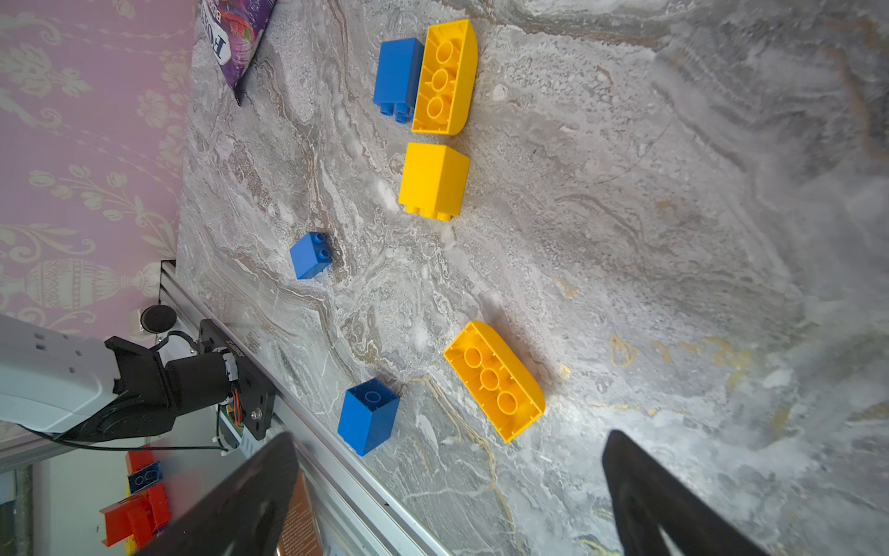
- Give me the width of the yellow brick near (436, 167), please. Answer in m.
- 0.043 m
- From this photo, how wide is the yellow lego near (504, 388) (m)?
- 0.037 m
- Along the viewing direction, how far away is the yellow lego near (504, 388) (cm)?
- 19.1 cm
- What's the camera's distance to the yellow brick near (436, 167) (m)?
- 0.199 m
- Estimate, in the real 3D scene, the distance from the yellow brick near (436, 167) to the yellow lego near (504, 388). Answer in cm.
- 13.6 cm
